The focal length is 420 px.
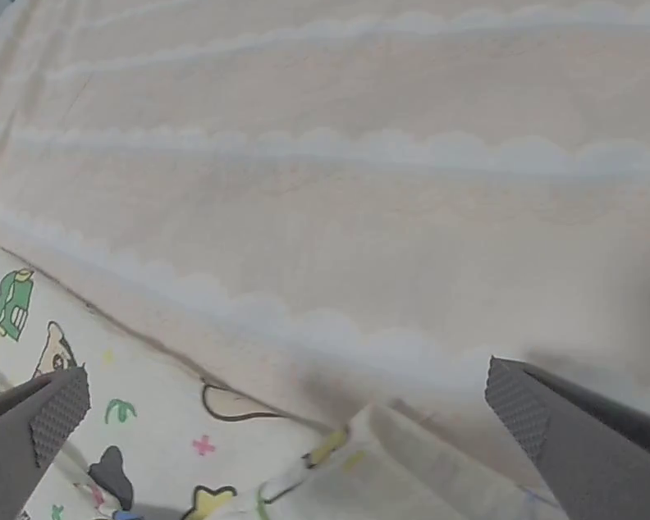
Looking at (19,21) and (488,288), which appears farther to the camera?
(19,21)

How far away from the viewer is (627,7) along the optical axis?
0.14 meters

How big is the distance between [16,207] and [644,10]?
0.42 m

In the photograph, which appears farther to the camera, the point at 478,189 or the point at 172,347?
the point at 172,347

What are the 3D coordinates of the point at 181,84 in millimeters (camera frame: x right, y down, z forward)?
(-94, -114, 252)

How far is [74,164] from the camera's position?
0.884ft

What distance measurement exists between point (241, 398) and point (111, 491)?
7.2 centimetres

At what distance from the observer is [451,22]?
7.16 inches

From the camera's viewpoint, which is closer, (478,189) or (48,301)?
(478,189)

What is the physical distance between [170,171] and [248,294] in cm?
9.5

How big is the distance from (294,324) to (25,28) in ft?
2.30

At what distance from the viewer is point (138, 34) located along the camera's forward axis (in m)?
0.31

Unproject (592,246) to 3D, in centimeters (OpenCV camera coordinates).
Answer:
(8.6, -0.1, 12.7)

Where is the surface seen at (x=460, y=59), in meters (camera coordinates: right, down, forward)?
(0.063, -0.086, 0.172)

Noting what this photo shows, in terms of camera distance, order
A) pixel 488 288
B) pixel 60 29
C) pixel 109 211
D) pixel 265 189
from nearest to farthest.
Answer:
pixel 488 288 < pixel 265 189 < pixel 109 211 < pixel 60 29

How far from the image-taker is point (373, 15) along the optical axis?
20.4cm

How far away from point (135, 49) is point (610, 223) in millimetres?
351

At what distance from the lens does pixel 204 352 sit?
0.17m

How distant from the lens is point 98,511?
147 mm

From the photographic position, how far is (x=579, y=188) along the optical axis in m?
0.13

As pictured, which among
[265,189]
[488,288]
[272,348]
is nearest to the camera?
[488,288]

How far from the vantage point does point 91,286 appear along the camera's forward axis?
8.31 inches

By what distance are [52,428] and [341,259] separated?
0.363 feet
